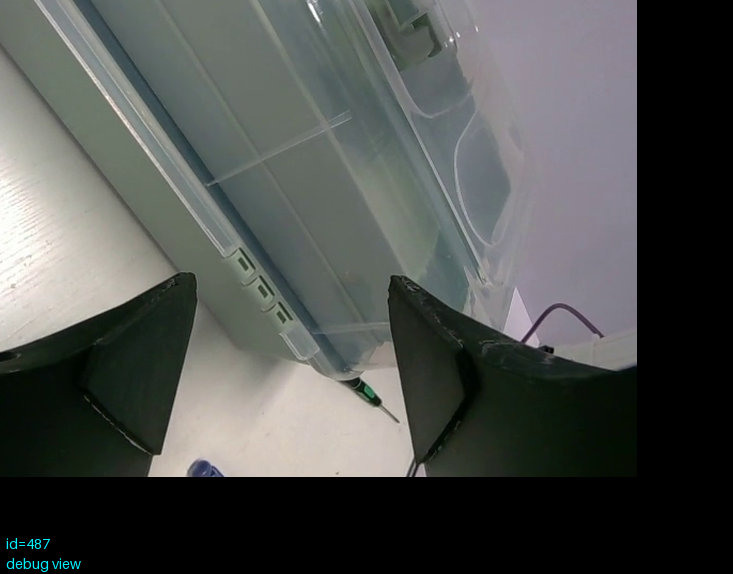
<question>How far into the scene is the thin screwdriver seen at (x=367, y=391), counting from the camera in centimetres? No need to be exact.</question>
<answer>45</answer>
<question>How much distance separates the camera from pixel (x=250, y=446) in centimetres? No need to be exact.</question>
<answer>35</answer>
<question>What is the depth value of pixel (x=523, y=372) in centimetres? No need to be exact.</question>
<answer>7</answer>
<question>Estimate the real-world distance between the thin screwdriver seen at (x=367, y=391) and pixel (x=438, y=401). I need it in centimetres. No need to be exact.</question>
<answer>37</answer>
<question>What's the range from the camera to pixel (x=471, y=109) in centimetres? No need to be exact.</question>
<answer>24</answer>
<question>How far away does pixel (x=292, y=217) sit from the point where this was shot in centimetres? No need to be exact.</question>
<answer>21</answer>
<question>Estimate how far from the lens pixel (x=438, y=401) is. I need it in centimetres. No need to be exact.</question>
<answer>10</answer>
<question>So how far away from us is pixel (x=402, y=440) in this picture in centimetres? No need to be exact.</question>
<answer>49</answer>
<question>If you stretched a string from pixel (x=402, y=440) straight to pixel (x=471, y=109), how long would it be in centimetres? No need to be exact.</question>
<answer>39</answer>
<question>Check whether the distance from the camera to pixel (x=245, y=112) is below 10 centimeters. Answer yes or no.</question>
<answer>no</answer>
